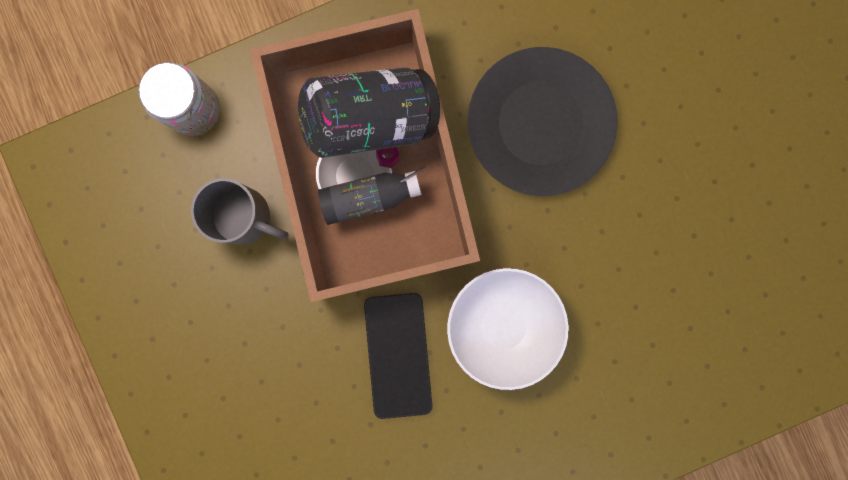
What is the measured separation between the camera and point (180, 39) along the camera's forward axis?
1.930m

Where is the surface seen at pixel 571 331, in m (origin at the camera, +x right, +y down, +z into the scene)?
(0.186, 0.116, 1.268)

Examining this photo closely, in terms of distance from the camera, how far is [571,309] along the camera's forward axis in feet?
4.163

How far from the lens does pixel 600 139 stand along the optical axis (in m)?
1.262

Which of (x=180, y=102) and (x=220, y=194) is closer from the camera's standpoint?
(x=180, y=102)

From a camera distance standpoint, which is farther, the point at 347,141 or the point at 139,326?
the point at 139,326

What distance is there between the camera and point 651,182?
4.180 ft

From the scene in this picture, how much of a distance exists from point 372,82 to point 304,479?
50.8 centimetres

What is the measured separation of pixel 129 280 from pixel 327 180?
28.2 centimetres

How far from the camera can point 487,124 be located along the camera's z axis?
1.266 meters

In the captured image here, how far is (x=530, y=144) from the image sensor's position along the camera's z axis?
1271 mm

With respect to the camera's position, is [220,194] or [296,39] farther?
[220,194]

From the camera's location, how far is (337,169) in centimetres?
126.7

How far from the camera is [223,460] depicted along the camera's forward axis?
1.263 meters

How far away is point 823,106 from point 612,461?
0.525m

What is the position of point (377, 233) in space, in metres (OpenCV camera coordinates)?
(-0.059, -0.008, 1.269)

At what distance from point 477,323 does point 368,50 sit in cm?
37.0
